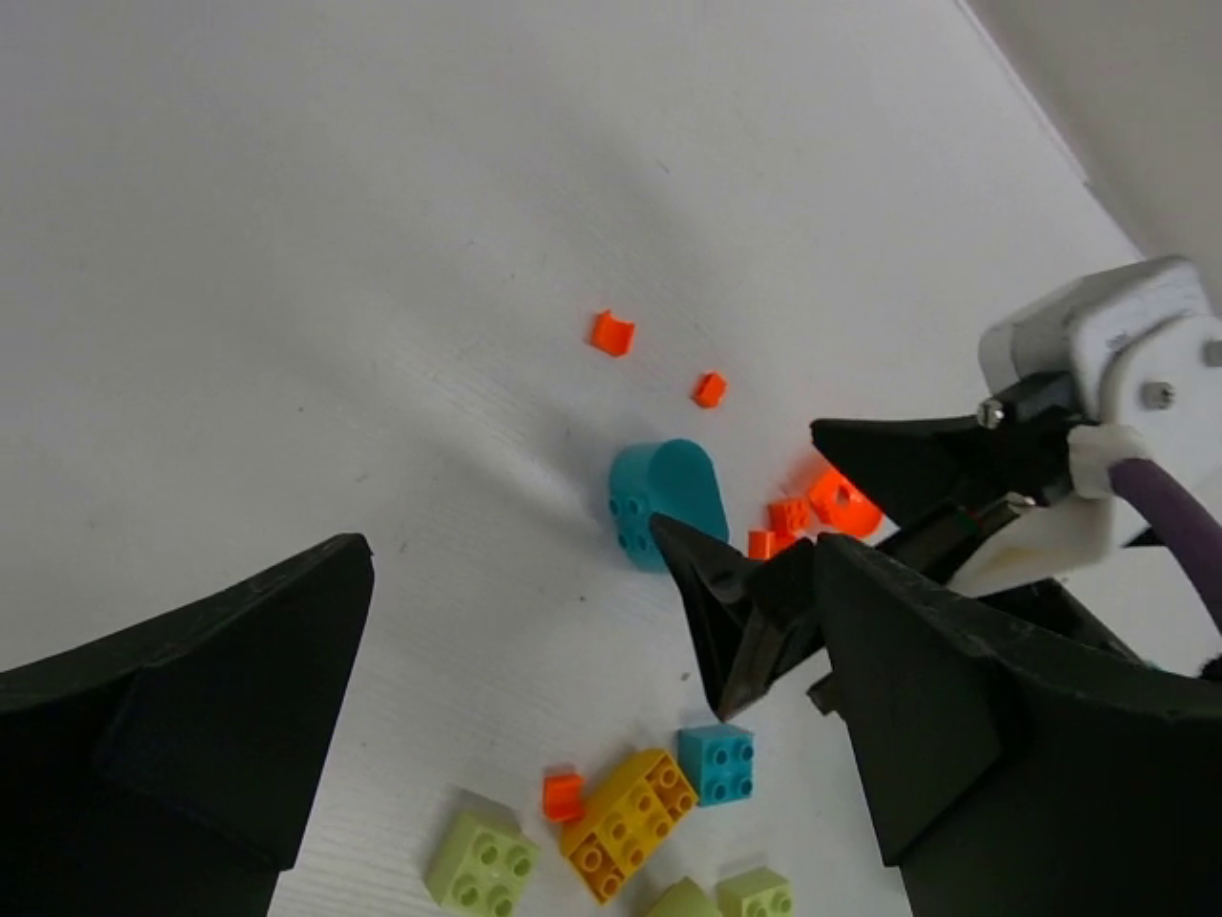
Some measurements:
Input: what length is the yellow-orange brick at <642, 801>
In inches, please.
Output: 2.4
Input: Tell me the distance from the camera to the rounded teal plastic lego brick at <669, 478>. In inches, please.
Output: 13.0
Input: The yellow-orange brick at <642, 801>: how wide in inches?
Output: 1.4
